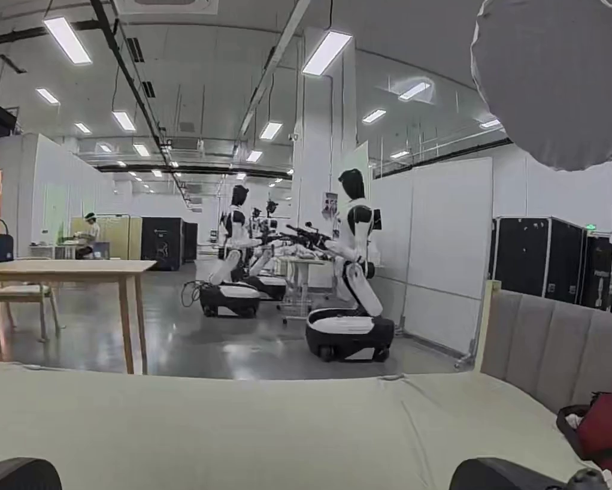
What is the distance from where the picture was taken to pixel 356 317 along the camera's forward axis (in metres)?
2.69

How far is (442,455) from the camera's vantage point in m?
0.66

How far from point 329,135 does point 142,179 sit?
462.2 cm

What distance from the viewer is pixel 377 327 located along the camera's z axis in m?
2.58

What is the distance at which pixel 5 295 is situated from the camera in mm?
2101

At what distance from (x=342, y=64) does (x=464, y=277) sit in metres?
5.10

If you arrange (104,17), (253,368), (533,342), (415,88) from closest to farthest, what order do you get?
(533,342), (253,368), (104,17), (415,88)

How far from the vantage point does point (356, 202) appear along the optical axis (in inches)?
105.24

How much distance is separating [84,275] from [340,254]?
5.662 feet

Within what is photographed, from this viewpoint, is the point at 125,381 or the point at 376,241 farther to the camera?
the point at 376,241

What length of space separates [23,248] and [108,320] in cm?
386.2

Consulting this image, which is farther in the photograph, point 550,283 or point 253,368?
point 550,283

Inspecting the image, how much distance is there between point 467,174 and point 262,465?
293.8cm

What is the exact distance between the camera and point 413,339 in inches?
130.06

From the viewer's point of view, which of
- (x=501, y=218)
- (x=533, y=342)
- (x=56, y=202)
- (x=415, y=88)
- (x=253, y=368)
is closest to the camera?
(x=533, y=342)

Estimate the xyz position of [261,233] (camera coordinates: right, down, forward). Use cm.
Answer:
(-51.7, -13.5, 401.7)

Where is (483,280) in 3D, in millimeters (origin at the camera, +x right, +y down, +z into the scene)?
(1497, 246, 2635)

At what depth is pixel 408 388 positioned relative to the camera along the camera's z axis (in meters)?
1.07

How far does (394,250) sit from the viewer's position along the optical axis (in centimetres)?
371.0

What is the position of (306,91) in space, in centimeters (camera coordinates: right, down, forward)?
(8.3, -289.0, 609.1)

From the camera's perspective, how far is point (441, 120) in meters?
8.79

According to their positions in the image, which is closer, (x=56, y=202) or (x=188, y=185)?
(x=56, y=202)

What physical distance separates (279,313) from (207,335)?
1301 mm
